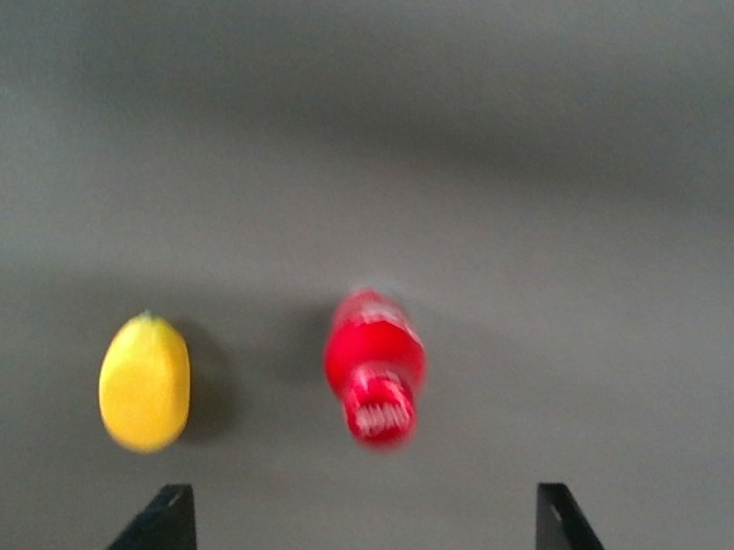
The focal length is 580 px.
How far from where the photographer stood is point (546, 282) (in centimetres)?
40.1

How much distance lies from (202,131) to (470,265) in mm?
198

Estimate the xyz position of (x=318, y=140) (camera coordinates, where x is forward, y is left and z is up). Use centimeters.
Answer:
(38.6, 3.1, 8.8)

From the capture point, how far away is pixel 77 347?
15.37 inches

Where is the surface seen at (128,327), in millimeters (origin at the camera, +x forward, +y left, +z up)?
(366, 147, -33)

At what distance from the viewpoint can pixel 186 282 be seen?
0.390 m

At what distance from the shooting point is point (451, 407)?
0.405 meters

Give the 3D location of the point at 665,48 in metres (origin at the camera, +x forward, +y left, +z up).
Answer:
(0.390, -0.204, 0.155)

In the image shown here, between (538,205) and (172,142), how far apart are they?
9.70 inches

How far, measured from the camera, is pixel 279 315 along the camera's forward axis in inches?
15.51

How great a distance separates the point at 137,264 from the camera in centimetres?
38.8

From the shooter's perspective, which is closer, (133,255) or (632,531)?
(133,255)

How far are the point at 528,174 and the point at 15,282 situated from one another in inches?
13.62

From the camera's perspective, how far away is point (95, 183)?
383mm

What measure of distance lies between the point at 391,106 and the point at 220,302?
0.564 ft

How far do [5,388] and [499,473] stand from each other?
342 mm

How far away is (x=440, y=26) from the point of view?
383 millimetres

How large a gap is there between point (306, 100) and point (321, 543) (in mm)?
306

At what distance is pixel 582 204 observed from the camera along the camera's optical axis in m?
0.398

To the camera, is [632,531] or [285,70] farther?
[632,531]
